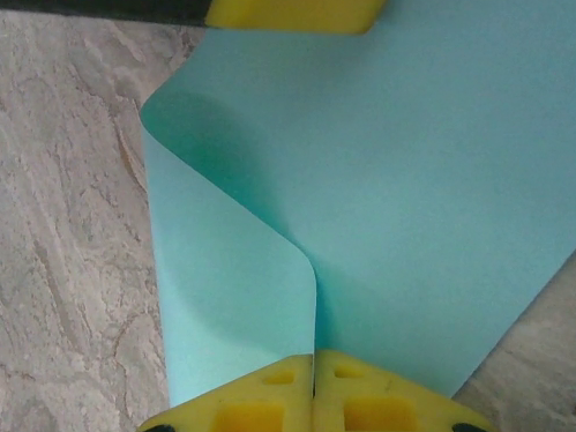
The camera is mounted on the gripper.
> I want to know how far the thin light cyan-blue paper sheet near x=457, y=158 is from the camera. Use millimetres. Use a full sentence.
The camera sees the thin light cyan-blue paper sheet near x=457, y=158 at a depth of 81 millimeters.
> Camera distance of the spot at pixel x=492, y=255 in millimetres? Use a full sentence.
The distance between the camera and the spot at pixel x=492, y=255 comes out to 77 millimeters.
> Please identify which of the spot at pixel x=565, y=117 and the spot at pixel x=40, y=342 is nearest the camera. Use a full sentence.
Of the spot at pixel x=40, y=342 and the spot at pixel x=565, y=117, the one nearer the lens is the spot at pixel x=565, y=117.
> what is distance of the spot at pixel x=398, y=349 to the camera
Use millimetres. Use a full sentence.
The z-distance from the camera to the spot at pixel x=398, y=349 is 87 millimeters.
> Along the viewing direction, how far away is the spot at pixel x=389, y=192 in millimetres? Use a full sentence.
The photo places the spot at pixel x=389, y=192 at a depth of 88 millimeters.
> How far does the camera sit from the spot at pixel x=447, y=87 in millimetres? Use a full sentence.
The estimated depth of the spot at pixel x=447, y=87 from the camera is 82 millimeters.
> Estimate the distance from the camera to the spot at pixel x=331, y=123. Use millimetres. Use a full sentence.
The spot at pixel x=331, y=123 has a depth from the camera of 95 millimeters.
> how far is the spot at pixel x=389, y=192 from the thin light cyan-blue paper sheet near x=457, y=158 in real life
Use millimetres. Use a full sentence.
Taking depth into account, the thin light cyan-blue paper sheet near x=457, y=158 and the spot at pixel x=389, y=192 are 14 millimeters apart.
